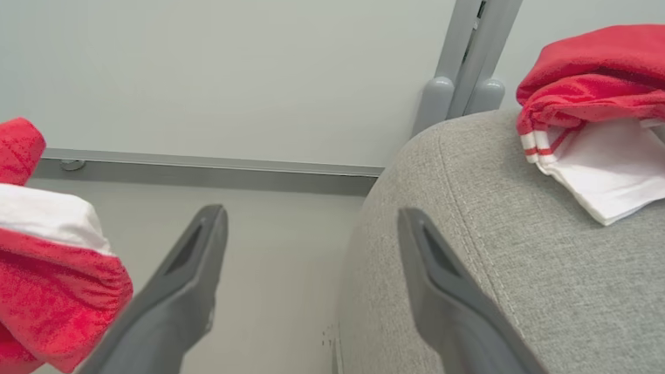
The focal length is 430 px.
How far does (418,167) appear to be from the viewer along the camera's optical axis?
30.2cm

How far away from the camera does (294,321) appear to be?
1.776ft

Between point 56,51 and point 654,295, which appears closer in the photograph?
point 654,295

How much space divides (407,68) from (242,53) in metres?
0.216

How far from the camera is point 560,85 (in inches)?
9.10

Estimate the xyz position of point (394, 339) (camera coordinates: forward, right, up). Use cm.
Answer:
(24.7, 3.5, -8.7)

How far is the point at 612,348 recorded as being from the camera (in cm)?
17.7

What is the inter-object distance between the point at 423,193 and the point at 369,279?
72mm

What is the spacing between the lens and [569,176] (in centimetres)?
22.9

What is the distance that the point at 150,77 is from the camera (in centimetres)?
55.1

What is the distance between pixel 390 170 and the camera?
0.347m

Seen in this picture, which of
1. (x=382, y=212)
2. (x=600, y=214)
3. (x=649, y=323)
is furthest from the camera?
(x=382, y=212)

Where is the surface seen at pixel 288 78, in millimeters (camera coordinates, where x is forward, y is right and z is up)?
(568, -59, 146)

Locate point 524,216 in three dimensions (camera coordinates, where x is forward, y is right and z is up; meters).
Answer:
(0.233, 0.100, -0.016)

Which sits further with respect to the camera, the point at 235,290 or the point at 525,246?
the point at 235,290

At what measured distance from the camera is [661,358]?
170mm

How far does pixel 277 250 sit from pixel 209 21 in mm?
324

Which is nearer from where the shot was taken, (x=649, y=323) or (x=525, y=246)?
(x=649, y=323)

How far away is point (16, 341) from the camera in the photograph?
23.5cm

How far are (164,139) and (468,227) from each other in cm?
50.3

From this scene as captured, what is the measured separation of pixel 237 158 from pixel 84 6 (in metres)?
0.284

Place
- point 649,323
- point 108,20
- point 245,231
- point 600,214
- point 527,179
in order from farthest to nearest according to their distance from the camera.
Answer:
1. point 245,231
2. point 108,20
3. point 527,179
4. point 600,214
5. point 649,323

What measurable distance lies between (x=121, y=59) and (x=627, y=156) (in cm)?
54.2
